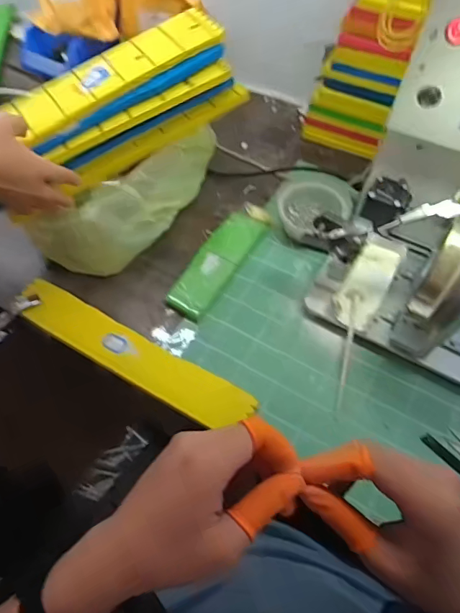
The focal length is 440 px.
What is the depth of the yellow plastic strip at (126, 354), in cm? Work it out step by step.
Opposite edges: (21, 293), (244, 417)
Actual span ≈ 32.2 cm
Apparent span = sqrt((244 - 21)^2 + (417 - 293)^2) = 255 px
Depth = focal length * actual span / apparent span = 440 * 32.2 / 255 = 55.6 cm
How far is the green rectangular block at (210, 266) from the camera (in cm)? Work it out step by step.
Opposite edges: (251, 215), (178, 313)
Actual span ≈ 17.4 cm
Apparent span = sqrt((251 - 178)^2 + (313 - 215)^2) = 122 px
Depth = focal length * actual span / apparent span = 440 * 17.4 / 122 = 62.8 cm
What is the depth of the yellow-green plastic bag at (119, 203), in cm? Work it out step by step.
Opposite edges: (28, 235), (215, 136)
Actual span ≈ 30.0 cm
Apparent span = sqrt((215 - 28)^2 + (235 - 136)^2) = 212 px
Depth = focal length * actual span / apparent span = 440 * 30.0 / 212 = 62.3 cm
